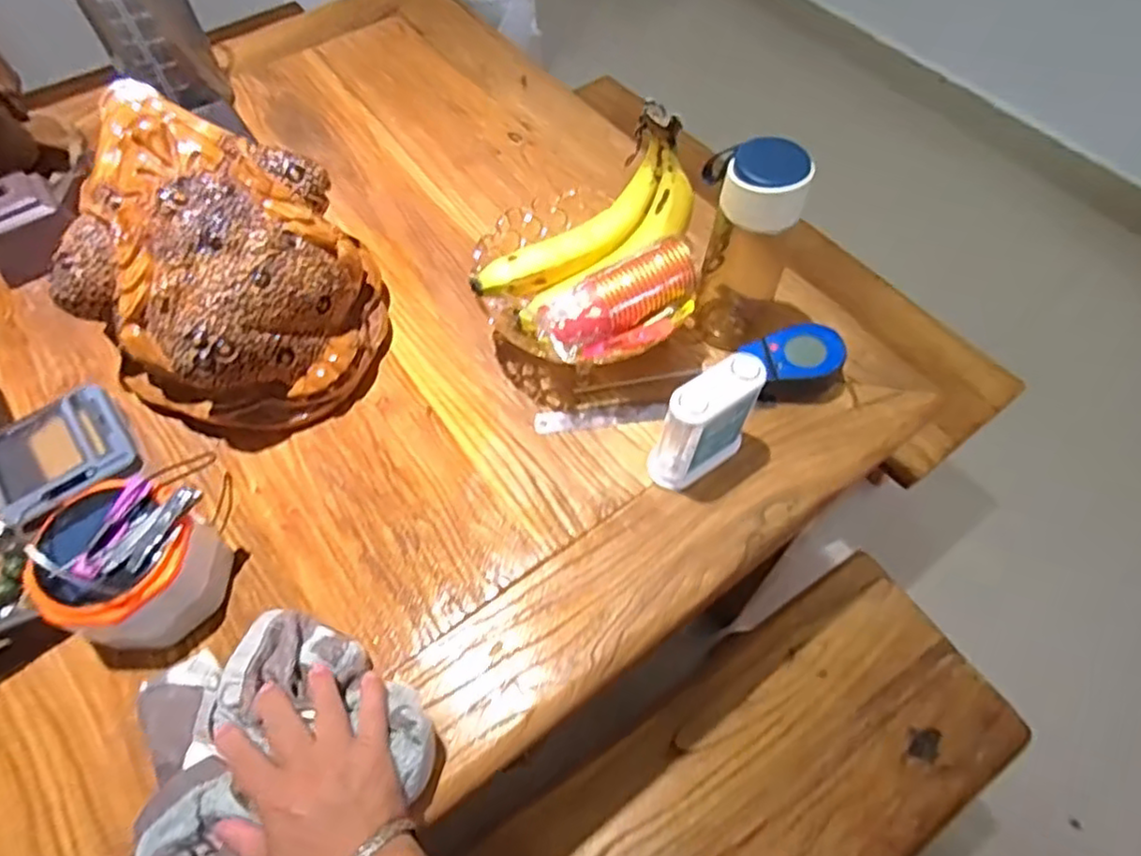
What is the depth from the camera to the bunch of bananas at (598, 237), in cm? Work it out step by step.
Edges: (488, 297), (674, 114)
Actual size across the view ≈ 22.8 cm
Size in pixels = sqrt((674 - 488)^2 + (297 - 114)^2) = 261 px
Focal length ≈ 670 px
Distance from the camera = focal length * actual size / size in pixels = 670 * 22.8 / 261 = 58.5 cm
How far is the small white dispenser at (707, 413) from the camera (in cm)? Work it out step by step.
Edges: (734, 352), (678, 491)
Actual size across the view ≈ 12.2 cm
Size in pixels = sqrt((734 - 678)^2 + (491 - 352)^2) = 150 px
Distance from the camera = focal length * actual size / size in pixels = 670 * 12.2 / 150 = 54.5 cm
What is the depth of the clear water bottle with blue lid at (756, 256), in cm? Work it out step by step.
Edges: (774, 135), (706, 342)
Actual size across the view ≈ 19.3 cm
Size in pixels = sqrt((774 - 706)^2 + (342 - 135)^2) = 218 px
Distance from the camera = focal length * actual size / size in pixels = 670 * 19.3 / 218 = 59.3 cm
